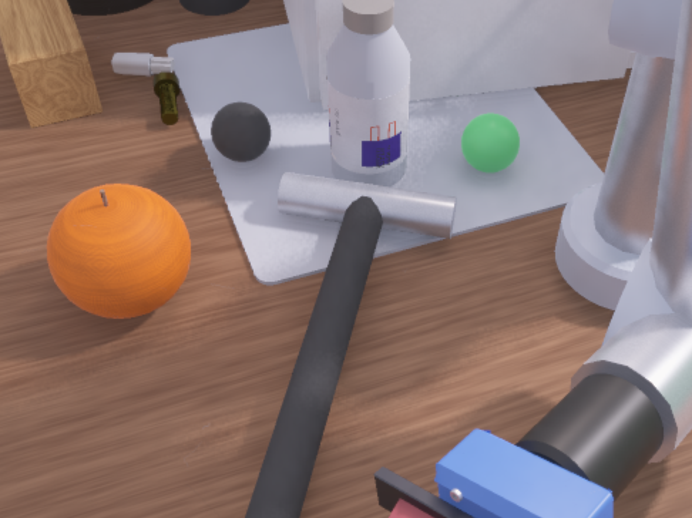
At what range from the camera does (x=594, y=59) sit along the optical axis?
0.649m

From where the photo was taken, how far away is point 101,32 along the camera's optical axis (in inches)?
28.48

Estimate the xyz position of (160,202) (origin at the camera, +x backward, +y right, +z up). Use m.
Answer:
(-0.494, -0.102, 0.031)

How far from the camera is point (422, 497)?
32.2cm

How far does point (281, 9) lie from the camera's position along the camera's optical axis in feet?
2.449

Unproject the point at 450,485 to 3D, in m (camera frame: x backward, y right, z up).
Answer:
(-0.314, 0.038, -0.083)

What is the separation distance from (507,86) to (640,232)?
0.210m

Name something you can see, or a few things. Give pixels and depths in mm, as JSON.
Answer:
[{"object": "block", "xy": [44, 53], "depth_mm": 607}, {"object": "bottle", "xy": [368, 91], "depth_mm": 527}, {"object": "plug", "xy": [141, 64], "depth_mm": 667}, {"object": "bolt", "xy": [167, 96], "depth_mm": 639}]

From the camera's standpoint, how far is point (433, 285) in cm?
52.9

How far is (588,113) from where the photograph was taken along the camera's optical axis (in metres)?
0.645

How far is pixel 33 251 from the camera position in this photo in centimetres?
55.6

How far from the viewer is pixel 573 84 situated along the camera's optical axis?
0.670 m
